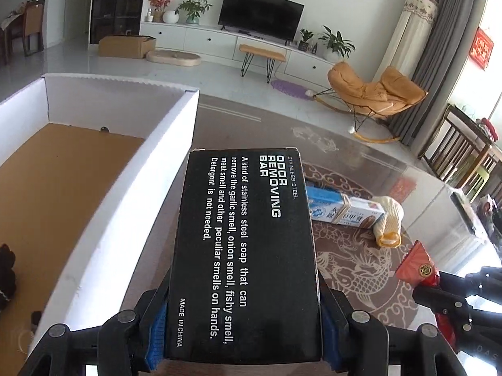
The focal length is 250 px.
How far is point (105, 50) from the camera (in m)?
2.121
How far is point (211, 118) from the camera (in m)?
0.494
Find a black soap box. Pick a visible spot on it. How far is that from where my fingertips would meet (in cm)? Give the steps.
Where the fingertips would meet: pixel (240, 269), depth ≈ 13.1 cm
Black soap box: pixel (243, 290), depth ≈ 9.7 cm
Ahead = object depth − fingertip depth = 9.7 − 13.1 = -3.4 cm
Right of the fingertips ≈ 0.2 cm
Down from the fingertips ≈ 0.0 cm
Distance = √(ahead² + right² + down²) = √((-3.4)² + 0.2² + 0.0²) = 3.4 cm
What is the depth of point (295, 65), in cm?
239.1
